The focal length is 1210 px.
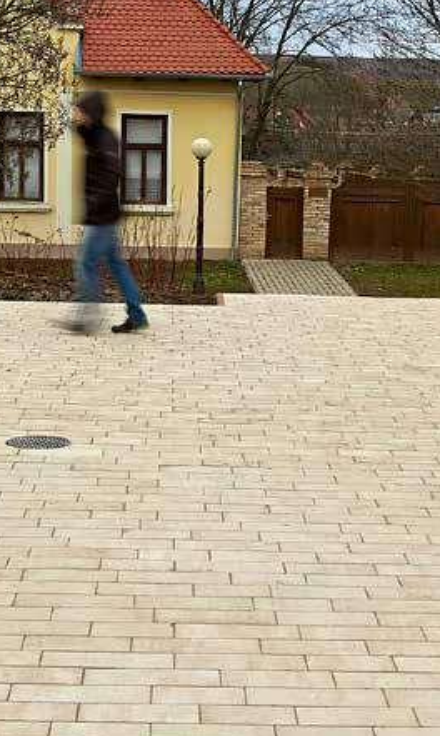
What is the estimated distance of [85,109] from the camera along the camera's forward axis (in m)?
9.51

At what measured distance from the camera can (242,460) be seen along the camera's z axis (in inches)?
286

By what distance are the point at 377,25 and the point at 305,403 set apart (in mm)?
20921

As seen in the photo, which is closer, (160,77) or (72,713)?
(72,713)

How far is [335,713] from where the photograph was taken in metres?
4.22

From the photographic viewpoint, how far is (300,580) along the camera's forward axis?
5.42 m

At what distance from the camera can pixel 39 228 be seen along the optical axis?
25.0m

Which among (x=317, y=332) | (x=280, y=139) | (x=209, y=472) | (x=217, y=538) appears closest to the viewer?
(x=217, y=538)

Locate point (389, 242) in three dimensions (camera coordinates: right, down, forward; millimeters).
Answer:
(3750, -2798, 26965)

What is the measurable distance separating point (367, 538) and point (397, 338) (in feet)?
19.4

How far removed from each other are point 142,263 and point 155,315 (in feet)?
14.3

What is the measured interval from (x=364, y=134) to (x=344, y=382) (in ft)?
91.8

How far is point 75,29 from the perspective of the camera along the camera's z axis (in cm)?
2338

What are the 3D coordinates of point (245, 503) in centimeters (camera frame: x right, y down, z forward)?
(13, 71, 646)

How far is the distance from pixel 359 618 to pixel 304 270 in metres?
19.9

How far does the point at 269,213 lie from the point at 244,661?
2226cm

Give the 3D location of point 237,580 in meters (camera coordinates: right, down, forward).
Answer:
(0.07, 0.92, 5.39)

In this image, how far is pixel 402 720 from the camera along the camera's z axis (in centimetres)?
419

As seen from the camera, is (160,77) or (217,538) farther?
(160,77)

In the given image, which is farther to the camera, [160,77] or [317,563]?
[160,77]

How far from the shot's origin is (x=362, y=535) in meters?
6.04

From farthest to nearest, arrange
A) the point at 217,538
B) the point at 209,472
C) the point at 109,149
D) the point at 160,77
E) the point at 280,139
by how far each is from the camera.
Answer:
the point at 280,139, the point at 160,77, the point at 109,149, the point at 209,472, the point at 217,538

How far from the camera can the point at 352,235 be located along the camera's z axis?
26.9 meters
